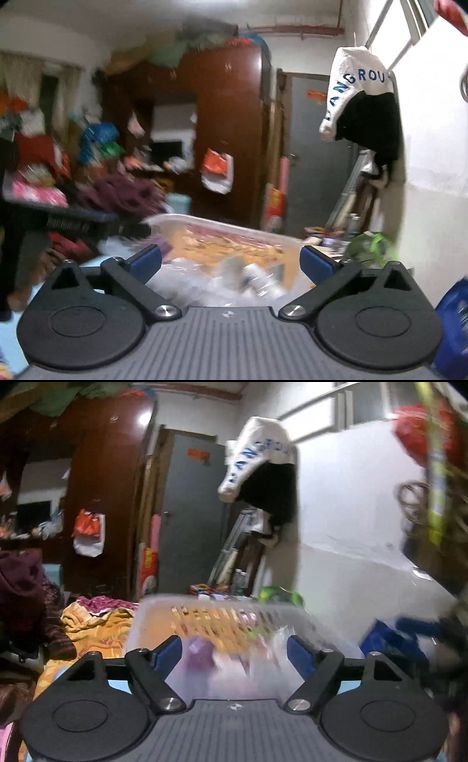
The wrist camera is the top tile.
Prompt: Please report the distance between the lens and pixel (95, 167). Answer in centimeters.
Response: 256.9 centimeters.

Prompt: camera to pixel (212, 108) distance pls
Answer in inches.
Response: 94.3 inches.

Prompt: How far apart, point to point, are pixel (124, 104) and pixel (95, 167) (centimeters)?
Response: 106.3 centimeters.

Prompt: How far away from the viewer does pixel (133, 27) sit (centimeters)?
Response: 250.1 centimeters.

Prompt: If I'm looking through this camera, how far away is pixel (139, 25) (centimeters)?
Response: 249.8 centimeters.

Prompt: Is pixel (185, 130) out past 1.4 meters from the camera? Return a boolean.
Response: True

